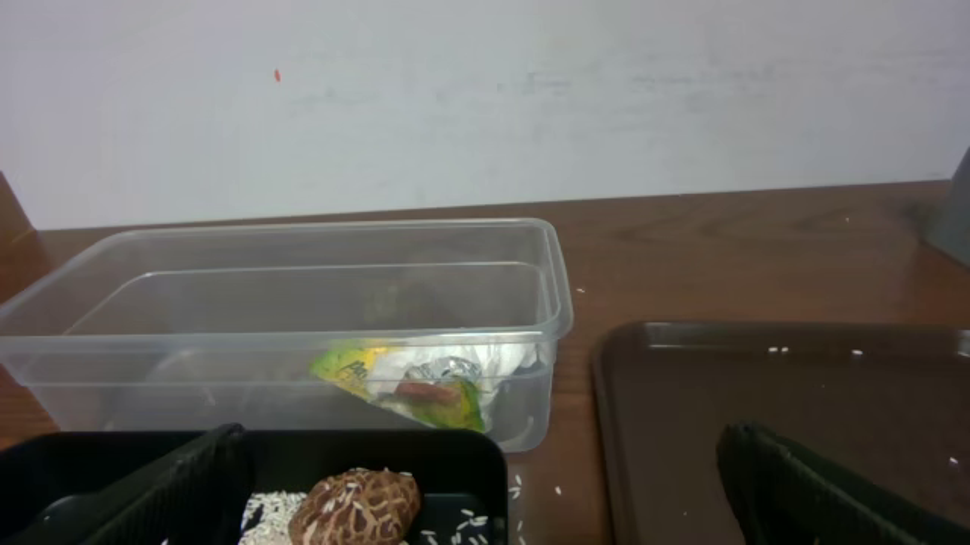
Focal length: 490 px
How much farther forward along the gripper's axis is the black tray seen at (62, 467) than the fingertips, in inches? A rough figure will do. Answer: 5
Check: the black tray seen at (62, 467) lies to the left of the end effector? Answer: Yes.
